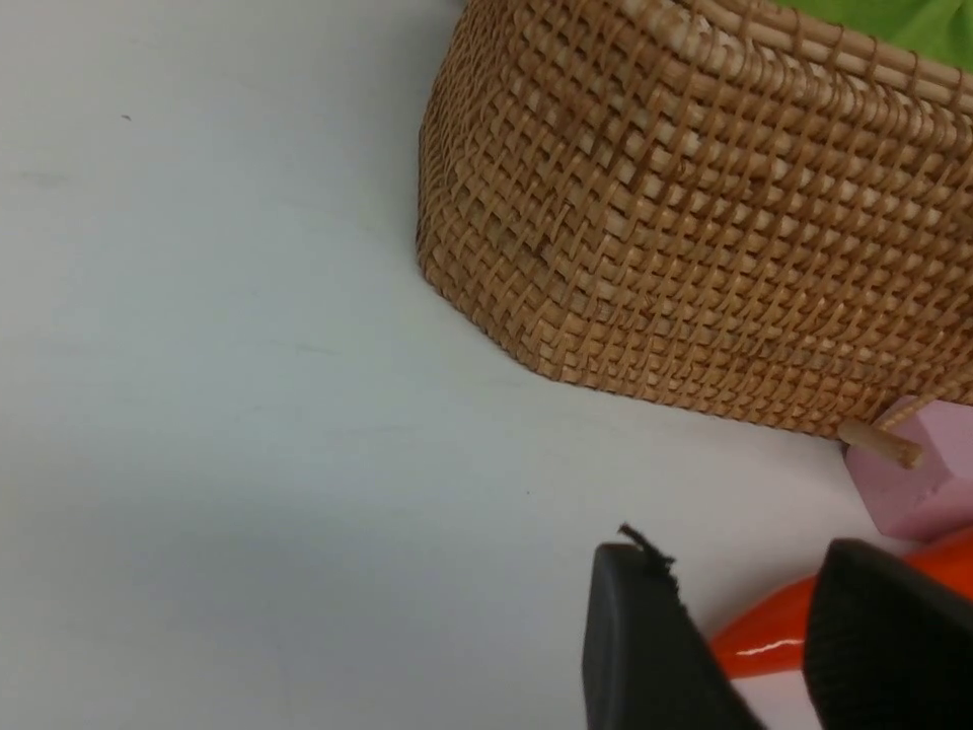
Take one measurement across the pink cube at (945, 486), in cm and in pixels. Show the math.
Actual size: about 3.8 cm
Endpoints: (910, 417), (965, 525)
Size in the image = sqrt((965 - 910)^2 + (525 - 417)^2) = 121 px
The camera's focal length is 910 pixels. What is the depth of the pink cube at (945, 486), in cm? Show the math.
Distance = focal length * actual size / size in the image = 910 * 3.8 / 121 = 28.6 cm
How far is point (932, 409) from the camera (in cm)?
30.8
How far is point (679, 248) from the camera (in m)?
0.27
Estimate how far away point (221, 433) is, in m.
0.26
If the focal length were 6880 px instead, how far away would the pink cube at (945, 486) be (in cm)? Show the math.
Distance = focal length * actual size / size in the image = 6880 * 3.8 / 121 = 216.1 cm
